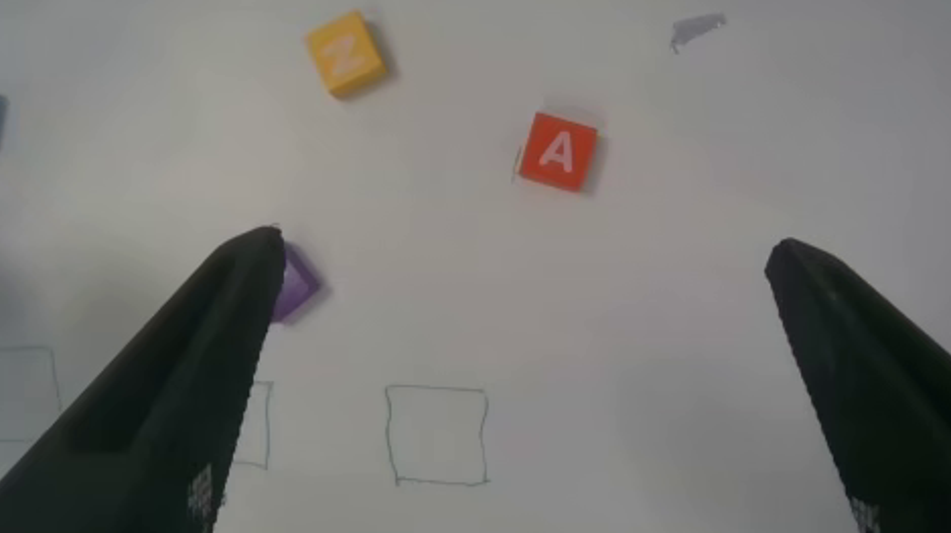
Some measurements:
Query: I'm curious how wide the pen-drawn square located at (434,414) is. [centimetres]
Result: about 4.7 cm
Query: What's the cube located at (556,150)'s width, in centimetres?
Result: about 3.0 cm
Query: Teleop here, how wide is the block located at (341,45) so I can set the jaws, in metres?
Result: about 0.028 m
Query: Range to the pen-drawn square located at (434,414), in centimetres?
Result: about 32.7 cm
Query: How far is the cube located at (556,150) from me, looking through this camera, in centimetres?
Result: about 30.6 cm
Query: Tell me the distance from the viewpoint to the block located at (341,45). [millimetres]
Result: about 312 mm
